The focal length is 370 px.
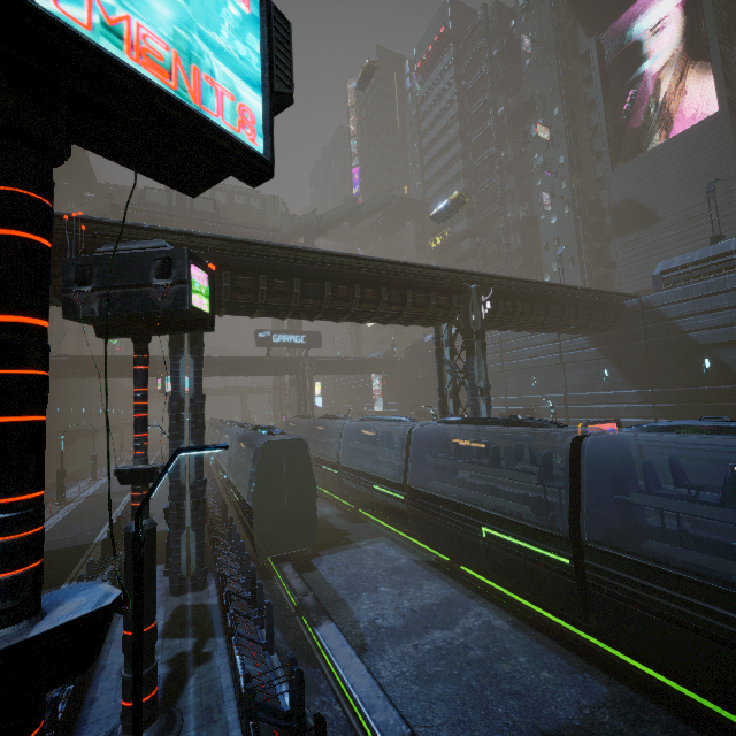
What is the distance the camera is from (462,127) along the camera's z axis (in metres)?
54.3

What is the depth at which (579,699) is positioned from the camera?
28.1 ft

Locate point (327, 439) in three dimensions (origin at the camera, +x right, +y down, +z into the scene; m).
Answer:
(-3.01, 5.30, 27.14)

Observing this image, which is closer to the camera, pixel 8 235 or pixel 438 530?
pixel 8 235

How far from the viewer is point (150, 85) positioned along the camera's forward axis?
6.74 ft

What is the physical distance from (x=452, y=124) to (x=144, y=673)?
220 feet

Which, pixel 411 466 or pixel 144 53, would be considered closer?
pixel 144 53

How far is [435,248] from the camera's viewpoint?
2335 inches

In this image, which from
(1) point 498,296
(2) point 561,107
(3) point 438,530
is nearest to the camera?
(3) point 438,530

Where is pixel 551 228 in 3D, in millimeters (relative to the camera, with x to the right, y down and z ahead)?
(21869, -16659, 43875)

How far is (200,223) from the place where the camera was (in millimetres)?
46125

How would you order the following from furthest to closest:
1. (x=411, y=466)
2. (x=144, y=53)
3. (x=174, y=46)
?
(x=411, y=466) → (x=174, y=46) → (x=144, y=53)

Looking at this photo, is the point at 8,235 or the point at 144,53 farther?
the point at 144,53

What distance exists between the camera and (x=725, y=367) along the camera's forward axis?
803 inches

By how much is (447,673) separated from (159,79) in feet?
41.6

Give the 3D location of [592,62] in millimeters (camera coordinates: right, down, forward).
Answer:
(23006, -31243, 37656)

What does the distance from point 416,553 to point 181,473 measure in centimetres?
1110

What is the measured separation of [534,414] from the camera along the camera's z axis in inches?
1224

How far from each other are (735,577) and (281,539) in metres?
14.1

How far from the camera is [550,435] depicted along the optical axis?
30.0 m

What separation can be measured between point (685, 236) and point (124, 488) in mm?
51994

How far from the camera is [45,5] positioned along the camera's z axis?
1.71 metres

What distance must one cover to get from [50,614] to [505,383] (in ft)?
117
